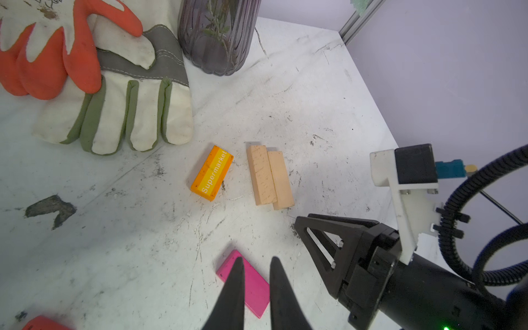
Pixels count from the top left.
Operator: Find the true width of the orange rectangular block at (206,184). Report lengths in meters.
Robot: ~0.028m
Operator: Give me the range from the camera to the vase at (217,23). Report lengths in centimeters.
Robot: ~22.7cm
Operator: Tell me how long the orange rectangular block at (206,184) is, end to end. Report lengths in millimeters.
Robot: ~59mm
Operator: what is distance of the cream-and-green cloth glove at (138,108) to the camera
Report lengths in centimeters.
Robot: ~21.2cm
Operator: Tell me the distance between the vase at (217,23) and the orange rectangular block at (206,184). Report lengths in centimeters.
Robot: ~18.3cm
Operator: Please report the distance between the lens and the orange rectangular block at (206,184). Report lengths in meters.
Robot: ~0.211m
